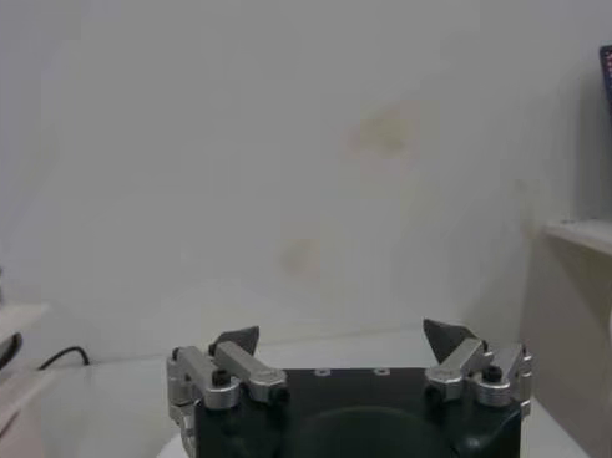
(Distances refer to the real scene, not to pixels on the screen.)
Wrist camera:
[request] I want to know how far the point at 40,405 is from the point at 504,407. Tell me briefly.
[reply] They're about 0.633 m apart.
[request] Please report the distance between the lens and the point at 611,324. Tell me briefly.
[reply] Around 0.439 m.
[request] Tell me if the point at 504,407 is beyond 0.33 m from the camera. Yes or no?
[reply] No
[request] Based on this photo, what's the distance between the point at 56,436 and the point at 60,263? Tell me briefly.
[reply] Estimated: 0.256 m.
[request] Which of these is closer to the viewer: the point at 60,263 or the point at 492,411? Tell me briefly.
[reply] The point at 492,411, I think.
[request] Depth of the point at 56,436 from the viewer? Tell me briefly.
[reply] The point at 56,436 sits about 0.496 m away.
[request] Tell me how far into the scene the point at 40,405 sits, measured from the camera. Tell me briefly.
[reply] Roughly 0.568 m.
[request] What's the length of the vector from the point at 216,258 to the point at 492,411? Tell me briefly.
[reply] Somewhere around 0.545 m.
